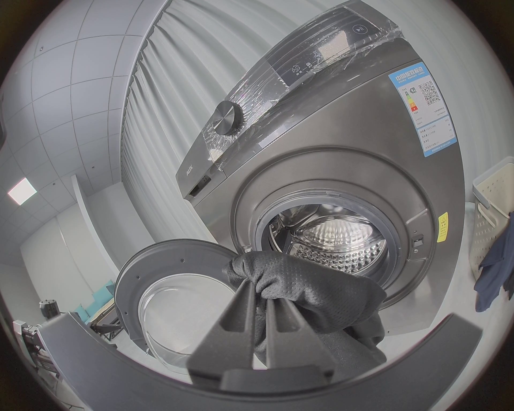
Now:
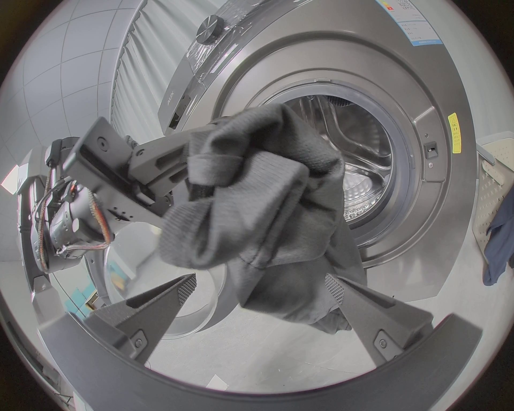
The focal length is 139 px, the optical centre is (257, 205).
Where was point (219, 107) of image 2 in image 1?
[239, 194]
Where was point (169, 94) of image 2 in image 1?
[188, 166]
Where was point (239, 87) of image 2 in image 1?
[257, 182]
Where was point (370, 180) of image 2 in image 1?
[370, 228]
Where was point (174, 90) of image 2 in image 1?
[194, 166]
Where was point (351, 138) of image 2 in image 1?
hidden
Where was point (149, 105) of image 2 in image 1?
[160, 139]
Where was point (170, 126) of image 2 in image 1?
[191, 193]
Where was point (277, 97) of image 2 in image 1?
[291, 200]
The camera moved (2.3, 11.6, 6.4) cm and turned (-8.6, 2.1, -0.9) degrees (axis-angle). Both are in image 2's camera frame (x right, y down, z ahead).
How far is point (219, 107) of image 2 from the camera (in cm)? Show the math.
Same point in image 1: (239, 194)
Lens distortion: too large to triangulate
Depth by eye ≈ 22.5 cm
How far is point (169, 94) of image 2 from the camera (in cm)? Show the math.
Same point in image 1: (188, 166)
Lens distortion: too large to triangulate
Depth by eye ≈ 24.5 cm
